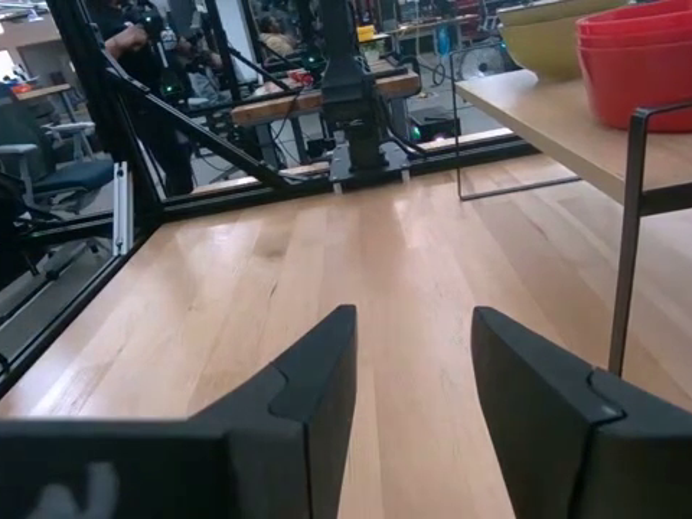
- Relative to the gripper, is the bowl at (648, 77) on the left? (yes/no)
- no
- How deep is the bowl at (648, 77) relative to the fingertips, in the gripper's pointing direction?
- 15.7 centimeters.
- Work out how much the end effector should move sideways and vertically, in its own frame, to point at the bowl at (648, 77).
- Right 12.8 centimeters, up 6.1 centimeters.
